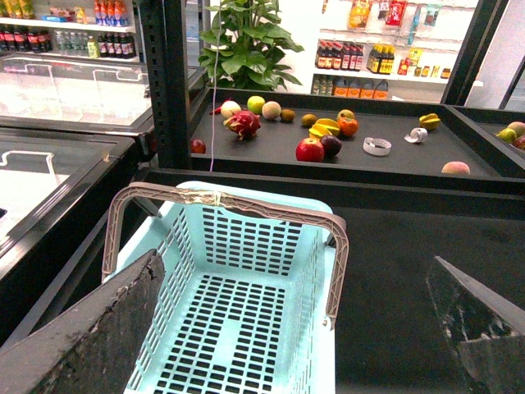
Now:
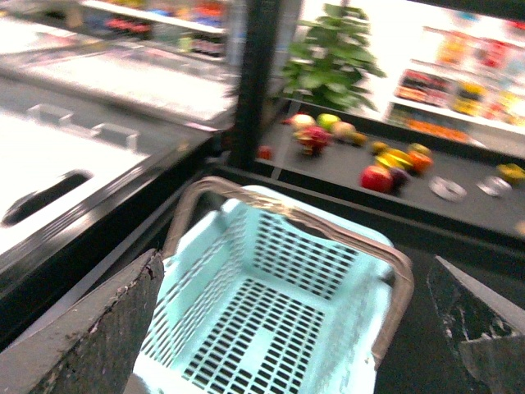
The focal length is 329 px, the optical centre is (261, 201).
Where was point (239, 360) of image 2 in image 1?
[210, 357]
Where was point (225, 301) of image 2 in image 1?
[186, 303]
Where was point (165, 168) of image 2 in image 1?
[92, 183]
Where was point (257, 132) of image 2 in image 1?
[183, 127]
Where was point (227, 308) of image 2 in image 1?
[189, 309]
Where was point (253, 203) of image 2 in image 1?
[184, 200]
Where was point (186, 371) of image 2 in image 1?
[159, 383]
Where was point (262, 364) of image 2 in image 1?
[234, 354]
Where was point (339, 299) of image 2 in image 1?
[295, 272]
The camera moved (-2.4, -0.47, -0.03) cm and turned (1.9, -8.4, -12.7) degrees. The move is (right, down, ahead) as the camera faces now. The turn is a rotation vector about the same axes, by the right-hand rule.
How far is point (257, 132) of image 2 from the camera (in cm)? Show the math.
In image 1: (183, 127)
Lens distortion: small
With the camera's turn undone = (183, 127) rotated by (-1.9, 8.4, 12.7) degrees = (249, 130)
Parallax in x = 249 - 257 = -8 px, too small to triangulate
Depth by eye ≈ 90.5 cm
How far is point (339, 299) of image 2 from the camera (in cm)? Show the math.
In image 1: (295, 272)
Lens distortion: small
With the camera's turn undone = (295, 272) rotated by (-1.9, 8.4, 12.7) degrees = (327, 297)
Parallax in x = 327 - 339 = -12 px
Pixels from centre = 327 - 261 = 66 px
Depth = (focal length × move right - pixels from centre × move ahead) / parallax = (329 × (-2.4) - 66 × (-0.03)) / (-12) = (-789.6 - (-1.98)) / (-12) = -787.62 / (-12) = 65.6 cm
